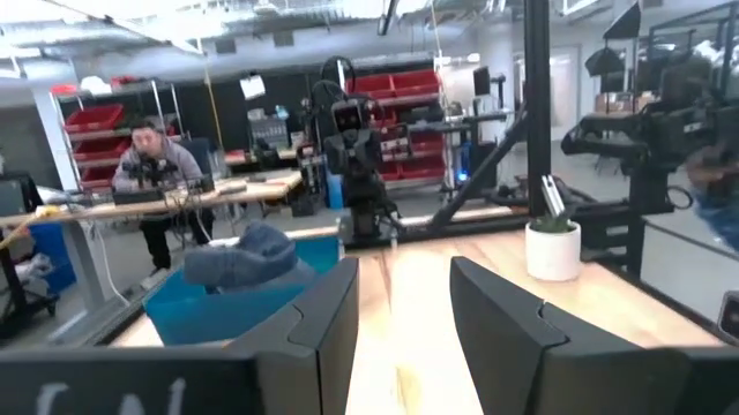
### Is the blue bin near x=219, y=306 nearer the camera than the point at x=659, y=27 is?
Yes.

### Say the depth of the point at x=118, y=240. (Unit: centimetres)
401.1 cm from the camera.

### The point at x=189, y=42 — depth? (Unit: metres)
The depth is 4.162 m.

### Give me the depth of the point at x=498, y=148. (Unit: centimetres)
About 73.4 cm.

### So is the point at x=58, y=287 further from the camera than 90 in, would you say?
Yes.

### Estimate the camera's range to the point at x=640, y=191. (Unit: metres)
About 0.764 m from the camera.

